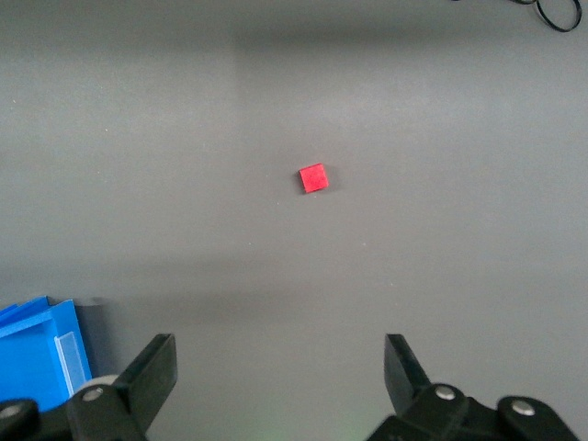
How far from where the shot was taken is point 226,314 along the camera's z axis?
2.036 ft

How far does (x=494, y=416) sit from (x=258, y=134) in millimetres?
517

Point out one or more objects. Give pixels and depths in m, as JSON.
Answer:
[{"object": "red cube", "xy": [313, 176], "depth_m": 0.568}]

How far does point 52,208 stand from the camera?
0.59 metres

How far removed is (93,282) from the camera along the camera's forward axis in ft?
2.01

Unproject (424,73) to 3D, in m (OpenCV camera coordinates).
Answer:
(0.199, -0.230, 0.546)

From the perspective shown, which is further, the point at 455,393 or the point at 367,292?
the point at 367,292

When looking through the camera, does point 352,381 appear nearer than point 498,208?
No

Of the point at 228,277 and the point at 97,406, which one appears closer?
the point at 97,406

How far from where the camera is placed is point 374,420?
65.6 cm

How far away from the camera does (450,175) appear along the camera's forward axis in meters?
0.57

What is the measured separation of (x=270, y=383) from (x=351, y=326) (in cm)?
18.2

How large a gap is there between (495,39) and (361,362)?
1.873 ft

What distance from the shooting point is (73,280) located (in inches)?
24.07

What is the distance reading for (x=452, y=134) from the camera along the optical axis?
0.56m

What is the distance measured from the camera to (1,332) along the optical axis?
1.697 feet

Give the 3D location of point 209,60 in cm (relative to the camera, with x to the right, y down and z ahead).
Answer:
(-13.5, -24.9, 54.5)

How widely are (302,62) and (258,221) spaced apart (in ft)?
0.85
